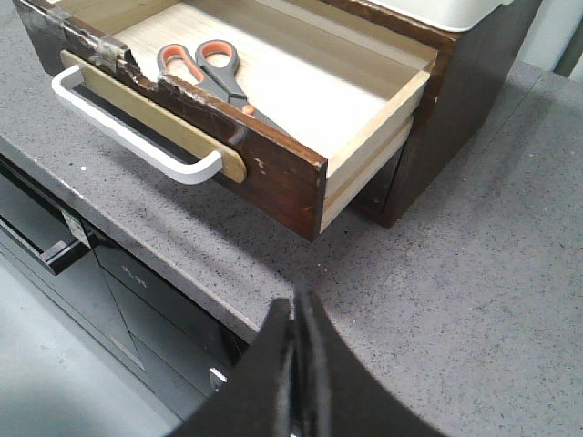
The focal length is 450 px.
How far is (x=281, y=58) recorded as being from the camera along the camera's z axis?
449 millimetres

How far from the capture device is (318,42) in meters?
0.47

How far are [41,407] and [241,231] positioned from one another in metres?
1.02

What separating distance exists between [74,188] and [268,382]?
0.47 metres

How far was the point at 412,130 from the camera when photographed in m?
0.37

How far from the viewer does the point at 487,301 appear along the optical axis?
416 millimetres

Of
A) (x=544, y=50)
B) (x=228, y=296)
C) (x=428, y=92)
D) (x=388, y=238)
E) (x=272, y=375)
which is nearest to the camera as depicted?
(x=272, y=375)

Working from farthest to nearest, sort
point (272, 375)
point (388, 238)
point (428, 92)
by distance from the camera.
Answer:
point (388, 238), point (428, 92), point (272, 375)

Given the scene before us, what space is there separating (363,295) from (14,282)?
52.51 inches

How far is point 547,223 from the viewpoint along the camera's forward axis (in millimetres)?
487

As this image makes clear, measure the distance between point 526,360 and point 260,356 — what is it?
0.37 meters

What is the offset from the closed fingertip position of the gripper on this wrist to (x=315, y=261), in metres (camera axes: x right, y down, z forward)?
(0.023, 0.020, 0.318)

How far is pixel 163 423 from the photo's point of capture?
1.14 metres

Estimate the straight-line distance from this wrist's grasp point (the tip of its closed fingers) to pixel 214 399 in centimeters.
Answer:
4.8

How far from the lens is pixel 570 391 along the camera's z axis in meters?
0.36

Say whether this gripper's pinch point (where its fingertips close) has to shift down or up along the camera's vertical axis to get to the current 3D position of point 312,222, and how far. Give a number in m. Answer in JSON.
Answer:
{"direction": "up", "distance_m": 0.022}

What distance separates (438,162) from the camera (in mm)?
484

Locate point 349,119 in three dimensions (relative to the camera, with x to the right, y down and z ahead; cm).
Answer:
(5.3, -7.7, 39.2)

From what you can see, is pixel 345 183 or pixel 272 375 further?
pixel 345 183

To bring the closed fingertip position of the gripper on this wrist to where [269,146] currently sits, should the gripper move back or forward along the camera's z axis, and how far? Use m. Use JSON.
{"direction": "forward", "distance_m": 0.159}

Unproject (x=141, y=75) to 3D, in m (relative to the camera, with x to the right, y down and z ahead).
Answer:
(-0.108, -0.098, 0.331)

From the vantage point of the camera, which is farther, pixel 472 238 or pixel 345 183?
pixel 472 238

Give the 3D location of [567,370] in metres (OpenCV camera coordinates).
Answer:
(0.232, 0.135, 0.377)

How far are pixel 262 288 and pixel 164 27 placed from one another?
289 millimetres

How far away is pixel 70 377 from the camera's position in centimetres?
120.4

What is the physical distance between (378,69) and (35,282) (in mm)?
1259

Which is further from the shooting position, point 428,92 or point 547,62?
point 547,62
